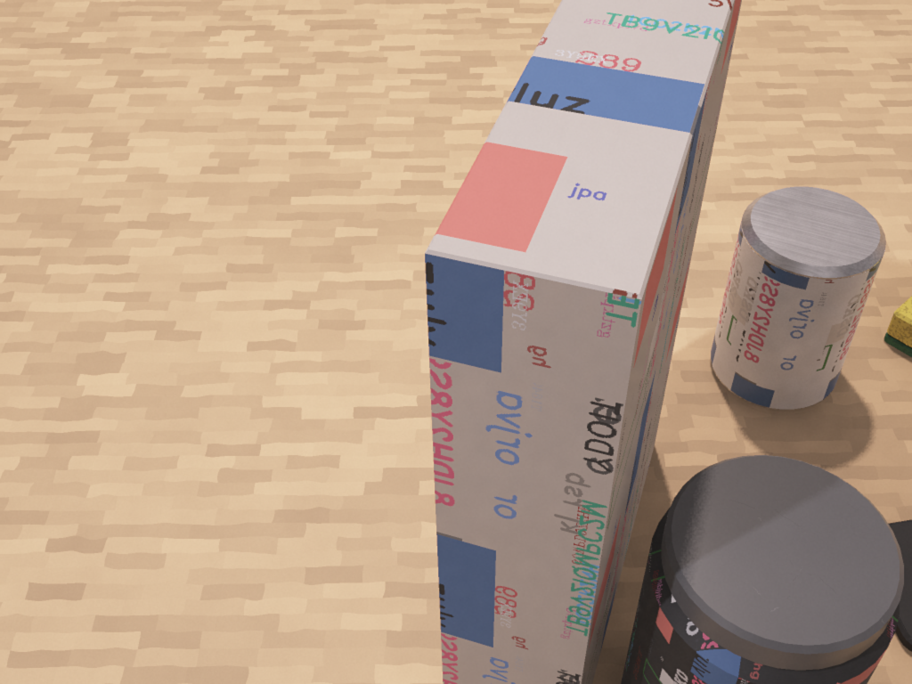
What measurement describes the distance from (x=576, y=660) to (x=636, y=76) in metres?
0.200

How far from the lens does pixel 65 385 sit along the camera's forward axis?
0.627 metres

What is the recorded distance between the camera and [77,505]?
22.27 inches

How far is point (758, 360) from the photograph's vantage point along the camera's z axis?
58.2 centimetres

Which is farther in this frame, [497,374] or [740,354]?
[740,354]

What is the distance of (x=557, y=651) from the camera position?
0.371 metres

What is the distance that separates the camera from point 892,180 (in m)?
0.758

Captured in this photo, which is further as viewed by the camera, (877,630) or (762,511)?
(762,511)

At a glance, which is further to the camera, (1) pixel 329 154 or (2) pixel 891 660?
(1) pixel 329 154

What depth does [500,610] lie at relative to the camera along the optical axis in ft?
1.195

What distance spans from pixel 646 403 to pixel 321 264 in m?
0.364

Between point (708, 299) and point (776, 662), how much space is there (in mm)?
356

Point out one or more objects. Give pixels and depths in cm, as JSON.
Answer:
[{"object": "jar", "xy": [766, 581], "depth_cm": 35.7}]

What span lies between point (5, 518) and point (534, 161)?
1.335ft

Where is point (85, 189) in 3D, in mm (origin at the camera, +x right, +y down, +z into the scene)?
(-268, -110, 761)

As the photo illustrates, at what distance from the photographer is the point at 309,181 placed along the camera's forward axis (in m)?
0.765

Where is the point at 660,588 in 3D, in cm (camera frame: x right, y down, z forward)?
(7.3, 8.8, 37.6)

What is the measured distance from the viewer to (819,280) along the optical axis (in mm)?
530
